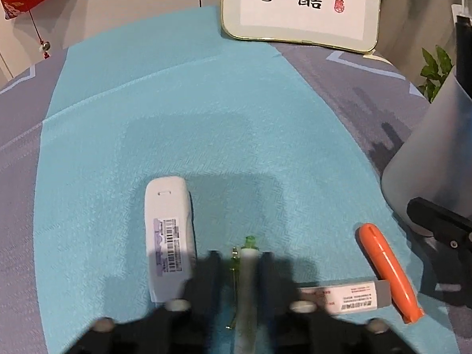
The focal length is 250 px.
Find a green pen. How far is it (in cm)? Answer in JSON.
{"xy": [245, 311], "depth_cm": 10.9}
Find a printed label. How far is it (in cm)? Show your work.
Location: (165, 227)
Endpoints: (166, 218), (169, 273)
Span in the image = √((169 − 166)² + (273 − 218)²) = 55 px
True span ≈ 2.7 cm
Depth = focal length × true span / span in the image = 250 × 2.7 / 55 = 12.3 cm
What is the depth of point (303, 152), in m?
0.16
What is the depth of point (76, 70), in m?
0.21
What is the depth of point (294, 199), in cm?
14.5
